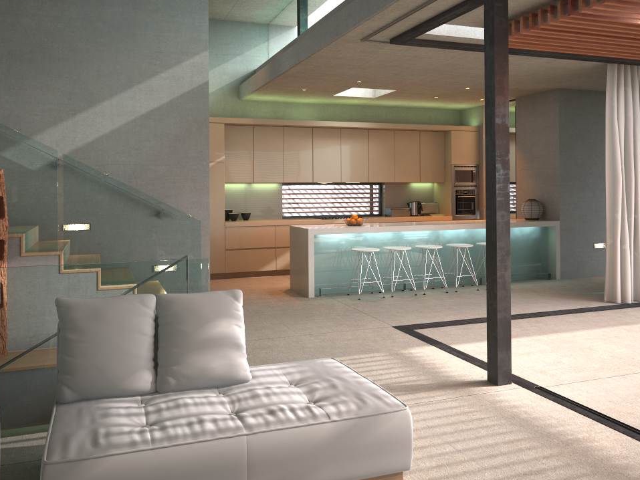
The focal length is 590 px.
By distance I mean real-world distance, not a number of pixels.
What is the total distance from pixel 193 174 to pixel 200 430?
4964 millimetres

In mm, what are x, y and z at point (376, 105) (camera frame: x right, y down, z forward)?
(1031, -2467, 10670)

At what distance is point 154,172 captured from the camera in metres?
6.98

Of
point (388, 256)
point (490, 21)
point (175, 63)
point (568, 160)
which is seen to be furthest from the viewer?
point (568, 160)

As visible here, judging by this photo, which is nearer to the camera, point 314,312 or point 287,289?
point 314,312

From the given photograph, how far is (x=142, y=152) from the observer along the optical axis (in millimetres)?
6914

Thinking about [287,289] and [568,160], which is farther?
[568,160]

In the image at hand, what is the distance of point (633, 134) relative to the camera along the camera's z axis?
7.26 metres

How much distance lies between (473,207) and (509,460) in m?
8.24

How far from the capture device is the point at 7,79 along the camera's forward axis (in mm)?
6344

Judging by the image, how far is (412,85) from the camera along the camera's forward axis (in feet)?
28.4

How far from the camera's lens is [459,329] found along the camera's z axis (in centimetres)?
611

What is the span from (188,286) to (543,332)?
150 inches

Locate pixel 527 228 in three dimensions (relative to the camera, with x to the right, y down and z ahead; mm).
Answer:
(3210, -175, 9172)

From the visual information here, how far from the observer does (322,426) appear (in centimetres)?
269

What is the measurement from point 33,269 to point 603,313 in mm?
5969

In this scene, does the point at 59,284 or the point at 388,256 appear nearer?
the point at 59,284

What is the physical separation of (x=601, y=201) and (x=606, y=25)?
5233mm

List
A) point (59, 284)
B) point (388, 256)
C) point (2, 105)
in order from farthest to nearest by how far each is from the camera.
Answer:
point (388, 256) → point (2, 105) → point (59, 284)

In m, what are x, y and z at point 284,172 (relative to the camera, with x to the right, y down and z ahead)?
(-0.60, -1.13, 9.91)

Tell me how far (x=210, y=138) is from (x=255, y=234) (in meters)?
1.70

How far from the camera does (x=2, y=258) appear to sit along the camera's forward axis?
5.11 m

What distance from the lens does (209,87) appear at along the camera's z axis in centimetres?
973
